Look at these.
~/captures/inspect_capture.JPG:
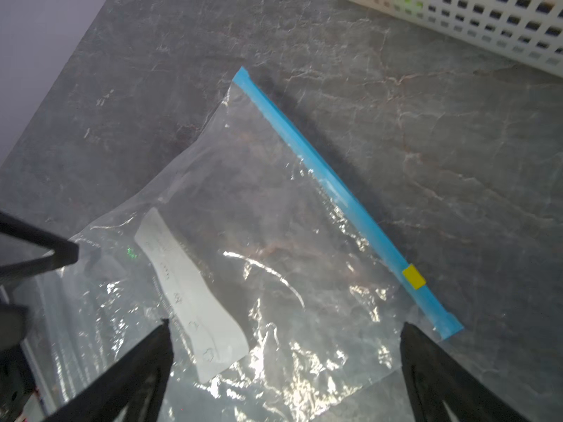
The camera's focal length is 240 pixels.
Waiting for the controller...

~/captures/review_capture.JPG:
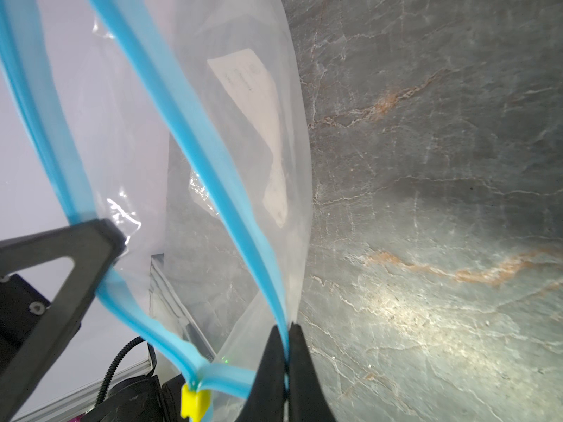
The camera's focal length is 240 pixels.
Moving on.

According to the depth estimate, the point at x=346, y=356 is 7.8 in from the camera.
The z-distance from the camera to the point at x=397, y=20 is 5.9 in.
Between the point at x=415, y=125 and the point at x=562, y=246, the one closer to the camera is the point at x=562, y=246.
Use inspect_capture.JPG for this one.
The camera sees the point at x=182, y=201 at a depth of 10.4 in.
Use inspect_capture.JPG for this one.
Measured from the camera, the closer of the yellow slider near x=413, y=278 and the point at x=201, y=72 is the yellow slider near x=413, y=278.
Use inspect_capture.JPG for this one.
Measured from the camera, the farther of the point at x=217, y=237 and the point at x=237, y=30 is the point at x=237, y=30.
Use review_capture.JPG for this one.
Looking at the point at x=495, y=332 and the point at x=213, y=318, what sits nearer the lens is the point at x=495, y=332.
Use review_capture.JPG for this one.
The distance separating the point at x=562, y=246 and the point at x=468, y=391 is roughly 3.6 in.
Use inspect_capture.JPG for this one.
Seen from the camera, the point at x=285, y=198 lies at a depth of 8.7 in.
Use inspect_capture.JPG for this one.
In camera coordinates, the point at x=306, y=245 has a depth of 8.1 in.
